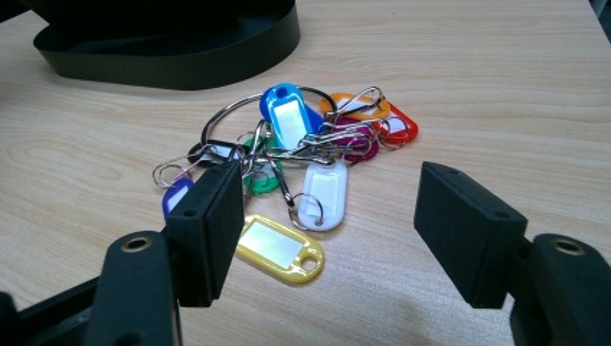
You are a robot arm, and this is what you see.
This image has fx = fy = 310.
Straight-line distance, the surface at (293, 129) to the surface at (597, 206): 14.4 cm.
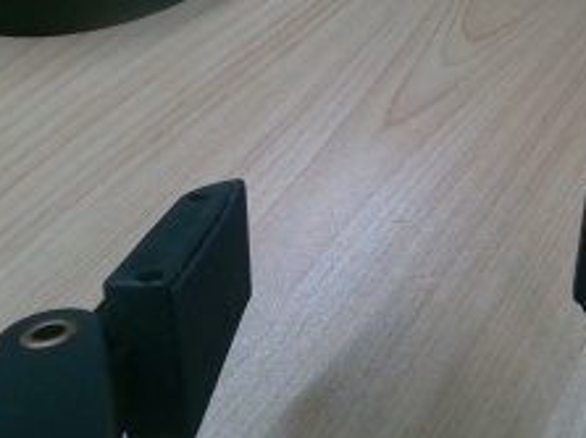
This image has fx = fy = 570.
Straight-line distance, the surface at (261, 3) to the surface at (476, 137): 9.5 cm.
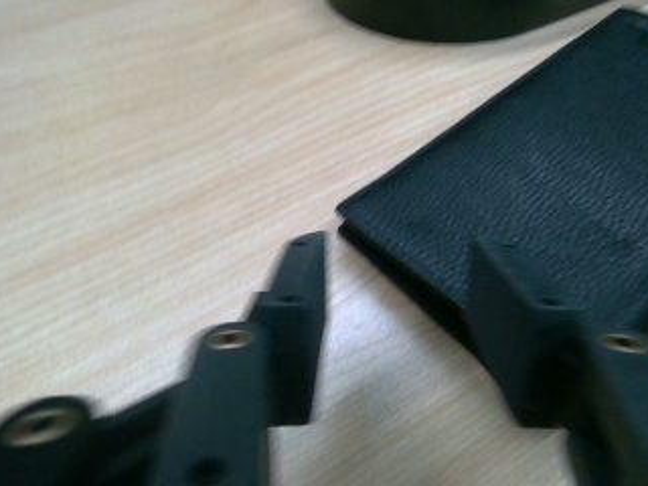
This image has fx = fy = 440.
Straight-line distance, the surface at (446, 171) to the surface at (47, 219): 15.0 cm.
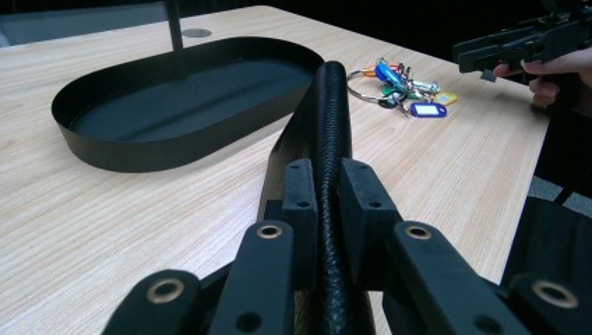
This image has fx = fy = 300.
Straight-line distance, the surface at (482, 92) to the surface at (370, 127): 21.8 cm.
